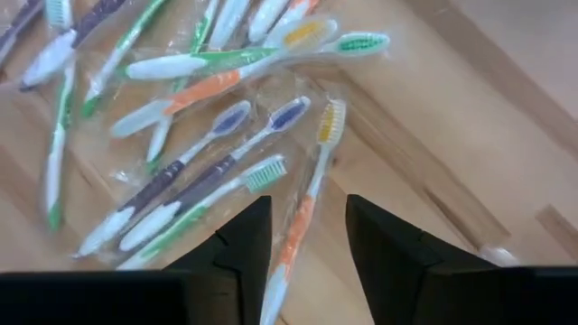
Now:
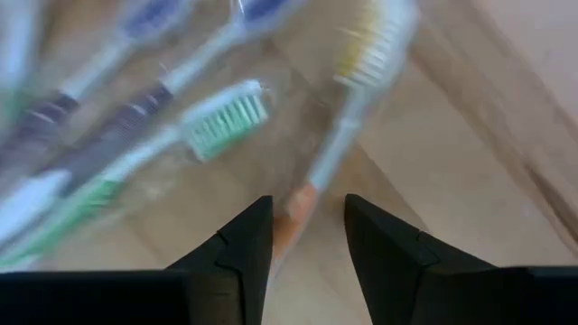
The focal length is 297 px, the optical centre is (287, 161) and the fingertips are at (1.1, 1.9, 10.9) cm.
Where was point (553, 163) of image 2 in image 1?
[437, 187]
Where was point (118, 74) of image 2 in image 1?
[208, 152]
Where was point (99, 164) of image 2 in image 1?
[197, 198]
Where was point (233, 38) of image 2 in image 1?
[268, 134]
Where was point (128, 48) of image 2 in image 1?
[214, 139]
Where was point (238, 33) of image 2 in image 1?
[270, 132]
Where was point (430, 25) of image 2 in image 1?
[358, 113]
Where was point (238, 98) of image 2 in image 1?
[271, 163]
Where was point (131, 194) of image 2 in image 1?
[213, 214]
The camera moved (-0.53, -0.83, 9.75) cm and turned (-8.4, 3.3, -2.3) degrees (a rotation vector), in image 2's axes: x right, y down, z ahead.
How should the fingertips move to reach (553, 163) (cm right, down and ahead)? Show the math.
Match in image 1: (437, 187)
Lens distortion: small
Without the rotation = (437, 187) rotated by (8.4, -3.3, 2.3) degrees = (415, 149)
Parallax in x = 415 - 553 = -138 px
Pixels from centre = 415 - 287 = 128 px
Depth = (focal length * move right - pixels from centre * move ahead) / parallax = (297 * (-0.53) - 128 * 9.75) / (-138) = (-157.41 - 1248) / (-138) = -1405.41 / (-138) = 10.2 cm
Right of the camera ~ 9.3 cm
Down from the camera ~ 0.1 cm
From the fingertips = (right, down, depth) - fingertips = (9.3, 0.1, 10.2) - (1.1, 1.9, 10.9) = (8.2, -1.8, -0.7) cm
Between the fingers? no
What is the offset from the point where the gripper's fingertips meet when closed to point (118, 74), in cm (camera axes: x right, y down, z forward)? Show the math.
Match in image 1: (208, 152)
Lens distortion: small
Without the rotation = (208, 152) rotated by (8.4, -3.3, 2.3) degrees = (189, 104)
Parallax in x = 189 - 118 = 71 px
Pixels from centre = 189 - 287 = -98 px
Depth = (focal length * move right - pixels from centre * move ahead) / parallax = (297 * (-0.53) - (-98) * 9.75) / 71 = (-157.41 - (-955.5)) / 71 = 798.09 / 71 = 11.2 cm
Right of the camera = (x - centre x) * depth / focal length = (118 - 287) * 11.2 / 297 = -6.4 cm
Down from the camera = (y - centre y) * depth / focal length = (74 - 161) * 11.2 / 297 = -3.3 cm
From the fingertips = (right, down, depth) - fingertips = (-6.4, -3.3, 11.2) - (1.1, 1.9, 10.9) = (-7.5, -5.2, 0.3) cm
Between the fingers? no
